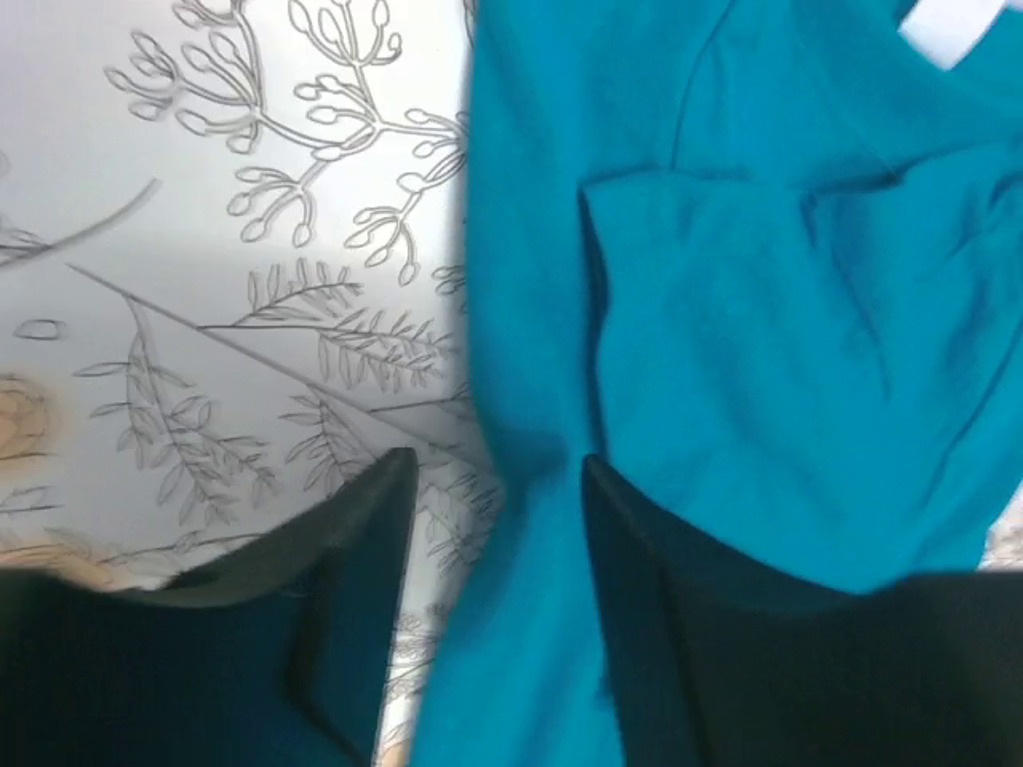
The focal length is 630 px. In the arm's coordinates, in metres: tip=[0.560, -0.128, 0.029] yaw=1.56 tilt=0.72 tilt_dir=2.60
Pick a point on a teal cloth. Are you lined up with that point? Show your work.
Teal cloth: at (747, 216)
Where the gripper would land if lowered straight down: (475, 449)
Gap right in the image ≈ 0.074 m
Gap up in the image ≈ 0.058 m
Image right, in the arm's axes = (cos(yaw), sin(yaw)) = (cos(1.56), sin(1.56)) = (0.011, 1.000)
Image up, in the arm's axes = (-sin(yaw), cos(yaw)) = (-1.000, 0.011)
Move = gap right × image right + gap up × image up = 0.074 × (0.011, 1.000) + 0.058 × (-1.000, 0.011) = (-0.057, 0.075) m
Goal = tip + move = (0.560, -0.128) + (-0.057, 0.075) = (0.503, -0.053) m
Length of the move = √((-0.057)² + 0.075²) = 0.094 m
Lined up (within 0.02 m)? 0.094 ≥ 0.02, so no
